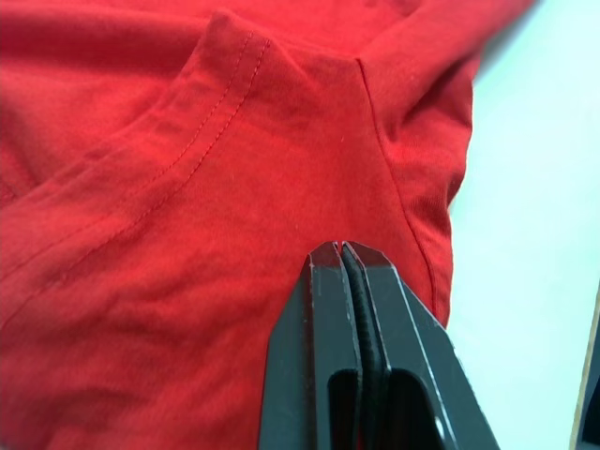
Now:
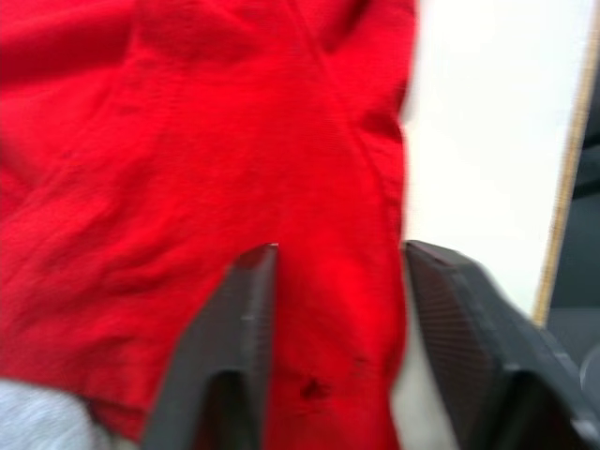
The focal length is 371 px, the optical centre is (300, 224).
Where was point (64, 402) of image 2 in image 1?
out of view
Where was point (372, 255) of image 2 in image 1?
hidden
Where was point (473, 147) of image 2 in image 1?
[510, 259]
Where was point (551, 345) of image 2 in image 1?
on the gripper
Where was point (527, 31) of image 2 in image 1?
[560, 164]
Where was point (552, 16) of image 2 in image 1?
[581, 157]
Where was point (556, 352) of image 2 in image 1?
on the gripper
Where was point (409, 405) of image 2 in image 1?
out of view
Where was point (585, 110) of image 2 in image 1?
out of view
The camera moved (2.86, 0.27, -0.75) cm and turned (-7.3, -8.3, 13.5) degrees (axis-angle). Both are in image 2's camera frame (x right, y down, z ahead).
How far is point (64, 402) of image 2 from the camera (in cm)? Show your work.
In image 1: out of view, so can't triangulate
Depth by eye ≈ 8.4 cm
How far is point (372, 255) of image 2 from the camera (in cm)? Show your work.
In image 1: hidden, so can't triangulate
Depth by eye ≈ 9.2 cm
